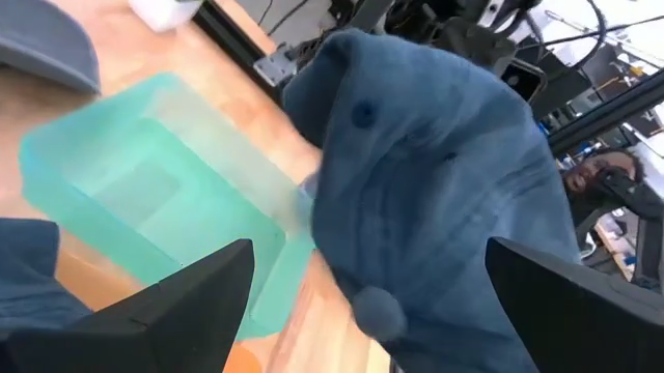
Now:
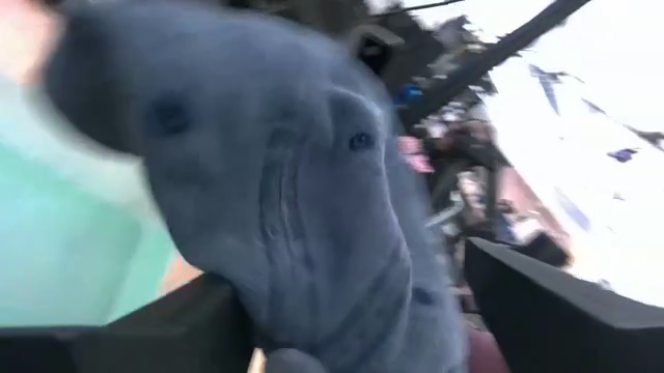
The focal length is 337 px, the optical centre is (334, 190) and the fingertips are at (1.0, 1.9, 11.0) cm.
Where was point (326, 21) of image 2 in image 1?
[471, 52]
